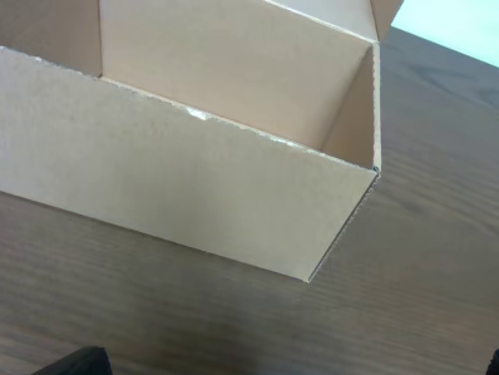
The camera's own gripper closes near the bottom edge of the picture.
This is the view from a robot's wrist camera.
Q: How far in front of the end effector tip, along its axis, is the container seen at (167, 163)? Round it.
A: 12 cm
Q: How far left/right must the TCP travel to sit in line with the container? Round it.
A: 6 cm left
